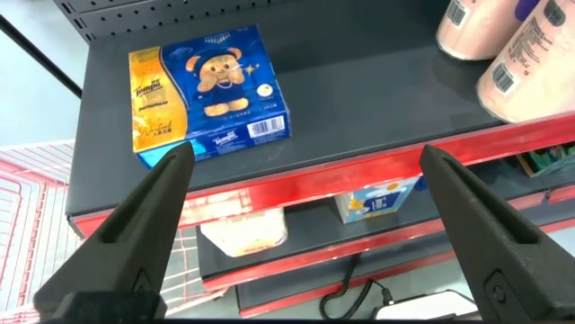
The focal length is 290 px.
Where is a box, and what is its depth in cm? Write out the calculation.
Pixel: (208, 103)
Opposite edges: (132, 113), (275, 82)
Apparent size = sqrt((275 - 132)^2 + (113 - 82)^2) = 146 px
Actual size: about 15.3 cm
Depth = focal length * actual size / apparent size = 290 * 15.3 / 146 = 30.4 cm
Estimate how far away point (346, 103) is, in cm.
35.6
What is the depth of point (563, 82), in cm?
28.0
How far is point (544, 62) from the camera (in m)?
0.271
